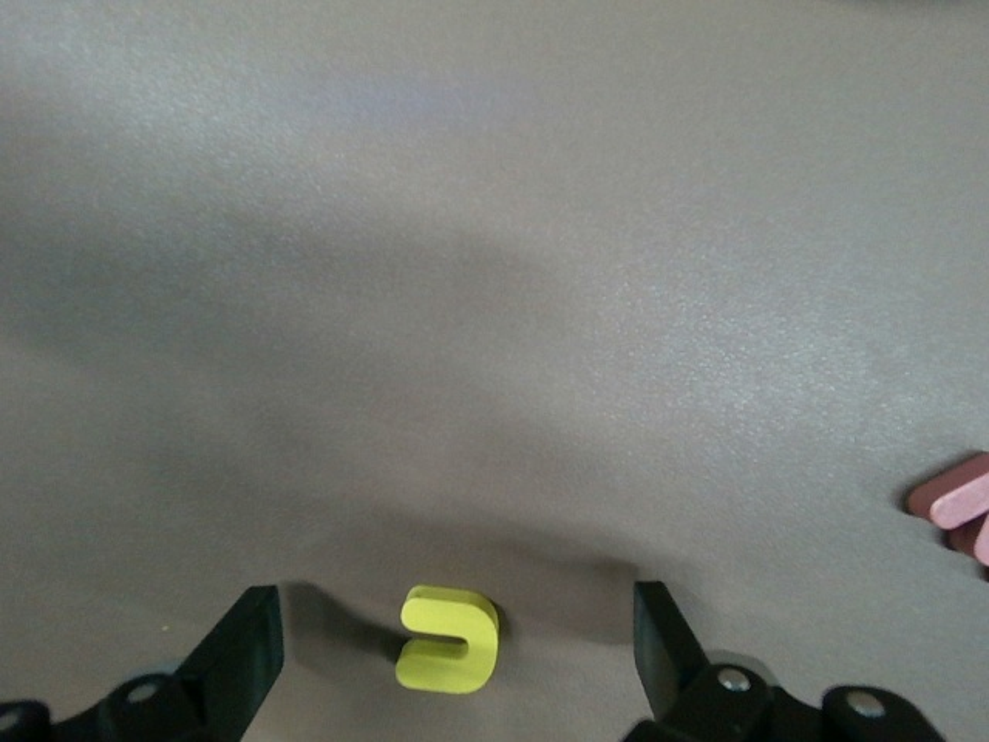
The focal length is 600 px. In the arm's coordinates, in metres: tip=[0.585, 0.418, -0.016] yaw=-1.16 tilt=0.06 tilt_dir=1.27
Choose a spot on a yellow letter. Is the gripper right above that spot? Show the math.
Yellow letter: at (435, 665)
Spot straight below the gripper: (458, 591)
Gap right in the picture ≈ -0.004 m
Gap up in the picture ≈ -0.009 m
Picture right, in the arm's axes = (cos(yaw), sin(yaw)) = (cos(-1.16), sin(-1.16)) = (0.399, -0.917)
Picture up, in the arm's axes = (-sin(yaw), cos(yaw)) = (0.917, 0.399)
Move = gap right × picture right + gap up × picture up = -0.004 × (0.399, -0.917) + (-0.009) × (0.917, 0.399) = (-0.010, 0.000) m
New position = tip + move = (0.585, 0.418) + (-0.010, 0.000) = (0.575, 0.418) m
Length of the move = √((-0.010)² + 0.000²) = 0.010 m
Lined up (within 0.02 m)? 0.010 < 0.02, so yes
